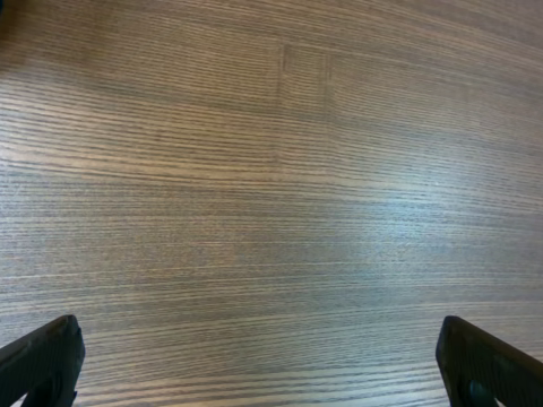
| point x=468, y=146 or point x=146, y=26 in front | Point x=146, y=26 |
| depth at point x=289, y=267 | 9.8 in |
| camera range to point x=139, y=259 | 8.4 in |
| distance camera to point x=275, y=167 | 9.6 in |
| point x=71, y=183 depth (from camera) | 7.9 in |
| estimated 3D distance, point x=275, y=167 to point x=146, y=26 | 4.6 in |
